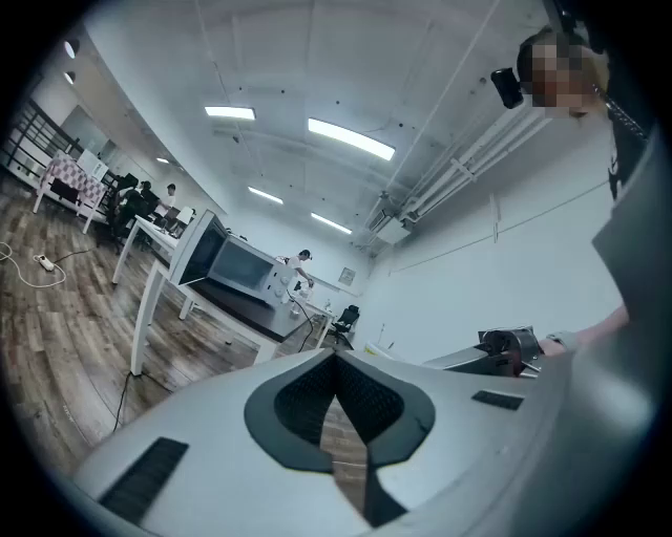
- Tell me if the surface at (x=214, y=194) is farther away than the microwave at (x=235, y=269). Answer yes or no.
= Yes
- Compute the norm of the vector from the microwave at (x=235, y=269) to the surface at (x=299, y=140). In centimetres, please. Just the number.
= 313.2
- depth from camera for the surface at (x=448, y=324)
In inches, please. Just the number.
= 56.3
